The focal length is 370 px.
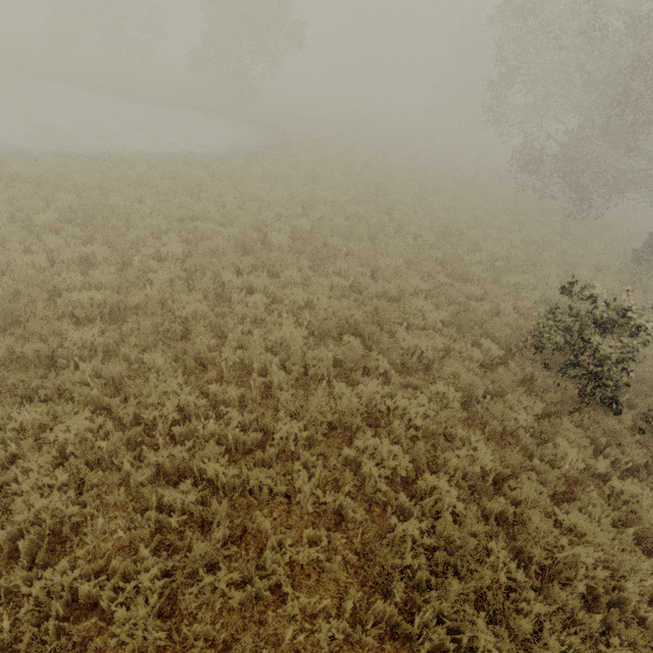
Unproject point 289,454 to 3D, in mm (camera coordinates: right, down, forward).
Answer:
(-539, 1868, 5481)

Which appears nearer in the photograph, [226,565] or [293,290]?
[226,565]

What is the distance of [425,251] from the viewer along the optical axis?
40.3 feet

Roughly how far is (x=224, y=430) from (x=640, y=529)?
20.1ft

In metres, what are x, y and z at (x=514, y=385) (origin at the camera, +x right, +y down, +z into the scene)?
(3.82, 1.20, 7.71)

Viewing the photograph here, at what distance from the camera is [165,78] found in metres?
33.7

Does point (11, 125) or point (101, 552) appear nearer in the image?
point (101, 552)

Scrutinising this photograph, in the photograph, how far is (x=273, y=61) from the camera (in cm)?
2854

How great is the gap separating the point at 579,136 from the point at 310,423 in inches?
851

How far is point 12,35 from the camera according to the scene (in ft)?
113

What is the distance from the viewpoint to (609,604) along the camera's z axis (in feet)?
16.4

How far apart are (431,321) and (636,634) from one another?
6177mm

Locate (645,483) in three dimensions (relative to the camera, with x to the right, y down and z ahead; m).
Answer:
(5.22, 2.57, 6.25)

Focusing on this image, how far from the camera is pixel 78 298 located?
22.6 feet

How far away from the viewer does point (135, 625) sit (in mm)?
3708

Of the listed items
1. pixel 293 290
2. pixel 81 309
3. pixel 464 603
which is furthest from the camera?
pixel 293 290

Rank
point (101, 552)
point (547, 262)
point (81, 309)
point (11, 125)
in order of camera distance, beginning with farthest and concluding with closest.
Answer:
point (11, 125)
point (547, 262)
point (81, 309)
point (101, 552)

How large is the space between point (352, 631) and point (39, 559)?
11.1ft

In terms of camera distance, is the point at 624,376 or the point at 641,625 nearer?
the point at 641,625

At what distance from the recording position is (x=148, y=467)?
4660 millimetres

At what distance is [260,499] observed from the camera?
4.97 meters

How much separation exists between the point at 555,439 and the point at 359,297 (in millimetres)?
5116
